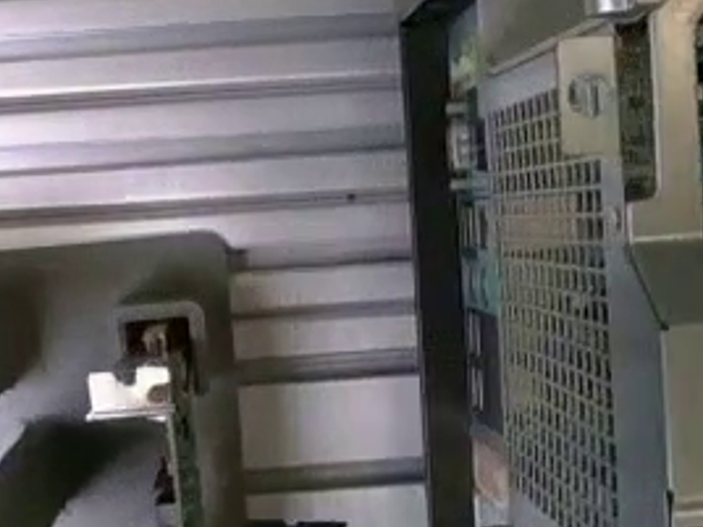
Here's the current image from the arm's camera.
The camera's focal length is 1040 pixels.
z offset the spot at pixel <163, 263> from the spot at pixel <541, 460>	6.7 cm.
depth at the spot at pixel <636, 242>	21.9 cm.
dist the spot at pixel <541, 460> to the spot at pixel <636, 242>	8.6 cm.
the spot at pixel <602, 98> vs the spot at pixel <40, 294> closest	The spot at pixel <602, 98>.
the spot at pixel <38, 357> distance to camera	34.2 cm.
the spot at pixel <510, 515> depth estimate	31.5 cm.
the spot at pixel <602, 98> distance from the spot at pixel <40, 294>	20.6 cm.
